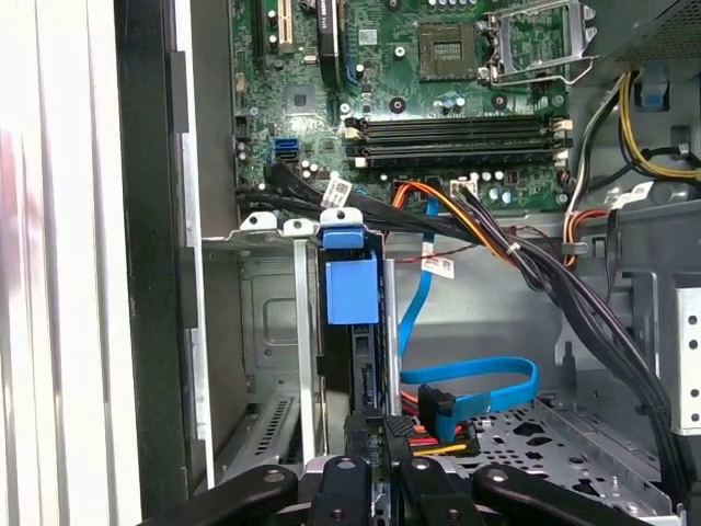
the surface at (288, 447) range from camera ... 10 inches
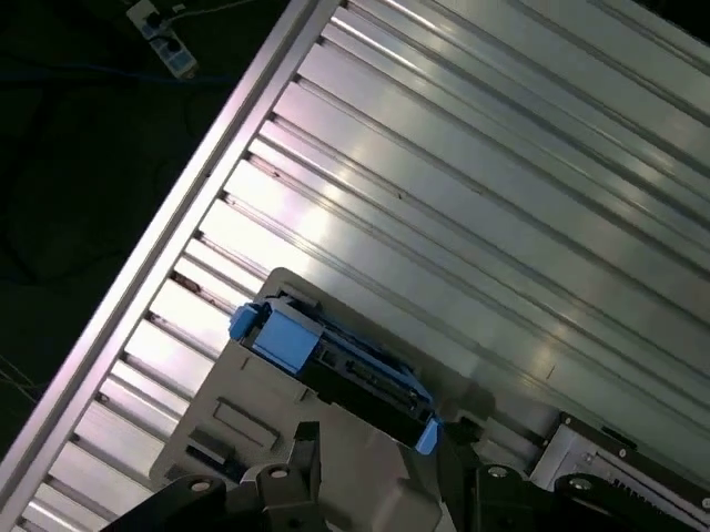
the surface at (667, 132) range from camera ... 15 inches
